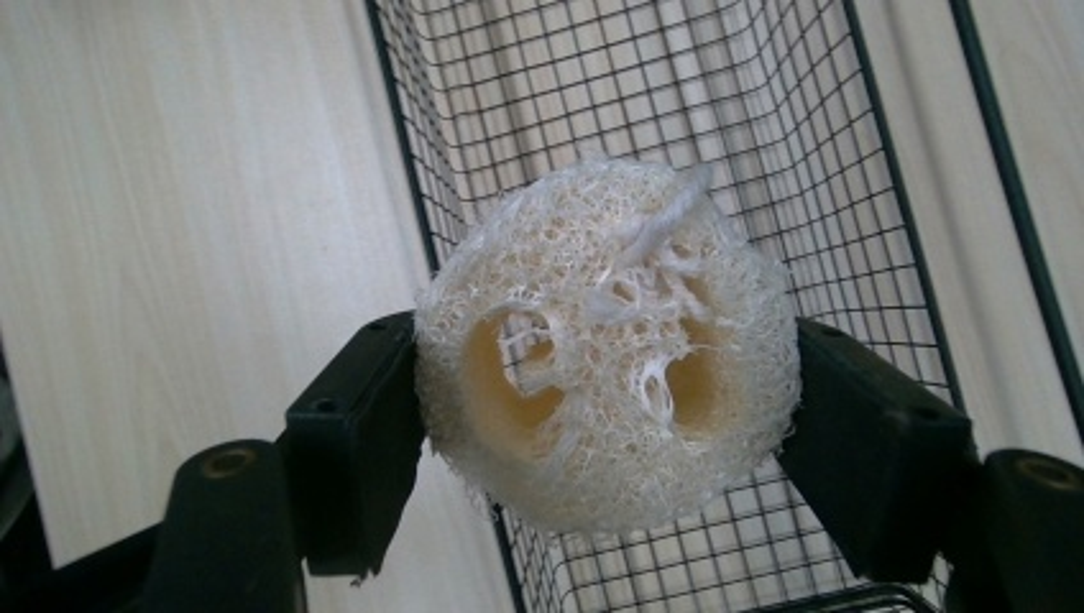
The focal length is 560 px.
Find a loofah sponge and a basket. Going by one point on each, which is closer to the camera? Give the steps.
Loofah sponge: at (607, 338), depth ≈ 8.0 cm
Basket: at (719, 83), depth ≈ 24.9 cm
Comparison: 8.0 < 24.9
Closer to the camera: loofah sponge
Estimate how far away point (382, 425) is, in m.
0.075
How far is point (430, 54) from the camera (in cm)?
26.1
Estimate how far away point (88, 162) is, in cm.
27.4
